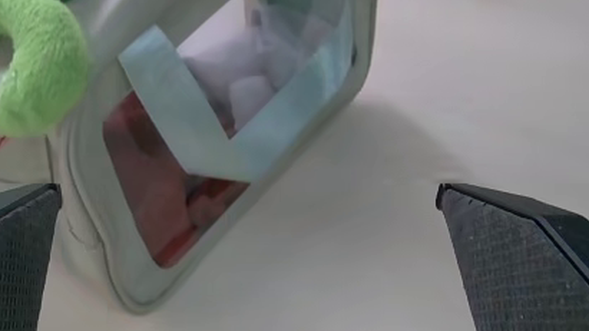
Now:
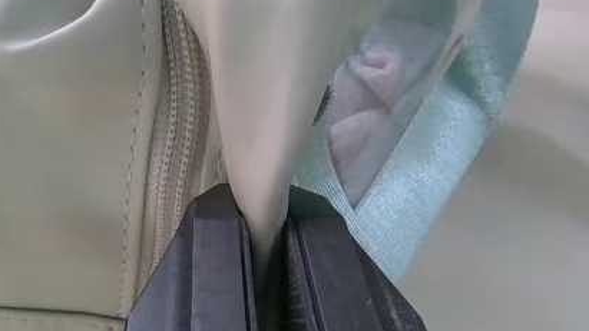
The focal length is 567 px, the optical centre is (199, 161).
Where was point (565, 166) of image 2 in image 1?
[417, 118]
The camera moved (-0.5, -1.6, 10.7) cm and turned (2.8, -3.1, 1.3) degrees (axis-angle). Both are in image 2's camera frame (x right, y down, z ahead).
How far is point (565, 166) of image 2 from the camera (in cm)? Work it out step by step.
In image 1: (417, 118)
Lens distortion: too large to triangulate
Estimated depth ≈ 25.3 cm
